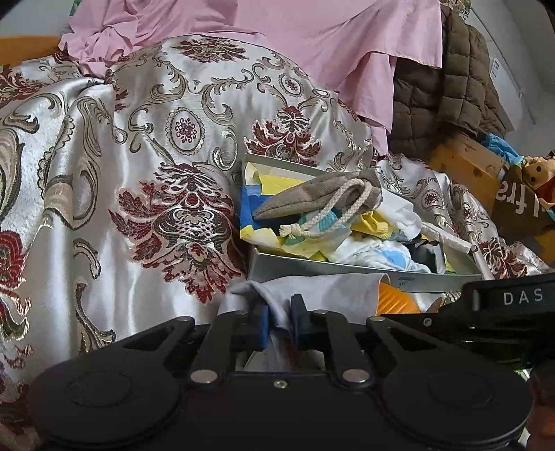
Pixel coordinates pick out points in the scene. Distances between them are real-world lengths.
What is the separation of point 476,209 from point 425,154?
0.29 meters

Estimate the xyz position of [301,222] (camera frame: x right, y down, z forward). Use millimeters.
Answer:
(19, -17, 249)

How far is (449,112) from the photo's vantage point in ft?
1.84

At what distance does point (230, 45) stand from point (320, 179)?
1.529 feet

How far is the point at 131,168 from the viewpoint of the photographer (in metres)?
0.24

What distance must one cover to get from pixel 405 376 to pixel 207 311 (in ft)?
0.44

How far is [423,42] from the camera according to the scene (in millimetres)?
549

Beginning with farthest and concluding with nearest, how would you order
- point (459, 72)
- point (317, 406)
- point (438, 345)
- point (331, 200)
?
1. point (459, 72)
2. point (331, 200)
3. point (438, 345)
4. point (317, 406)

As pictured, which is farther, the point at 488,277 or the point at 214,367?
the point at 488,277

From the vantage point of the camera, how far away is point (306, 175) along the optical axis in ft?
1.44

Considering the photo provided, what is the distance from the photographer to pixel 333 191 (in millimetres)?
247

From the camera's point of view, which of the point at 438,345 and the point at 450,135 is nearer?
the point at 438,345

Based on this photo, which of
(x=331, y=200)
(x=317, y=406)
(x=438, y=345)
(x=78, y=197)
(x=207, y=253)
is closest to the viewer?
(x=317, y=406)

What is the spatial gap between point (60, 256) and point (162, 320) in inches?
3.15

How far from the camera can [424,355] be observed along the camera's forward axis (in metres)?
0.06

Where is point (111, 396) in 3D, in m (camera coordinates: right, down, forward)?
(-0.040, 0.037, 0.043)

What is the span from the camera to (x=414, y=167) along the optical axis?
625 mm

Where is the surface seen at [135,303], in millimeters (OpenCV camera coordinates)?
(-94, 41, 145)

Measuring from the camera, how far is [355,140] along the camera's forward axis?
0.56 metres

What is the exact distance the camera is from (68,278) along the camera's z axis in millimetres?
78

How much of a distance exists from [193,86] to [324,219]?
0.32m

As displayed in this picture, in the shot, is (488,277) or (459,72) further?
(459,72)

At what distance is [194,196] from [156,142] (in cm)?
11.9
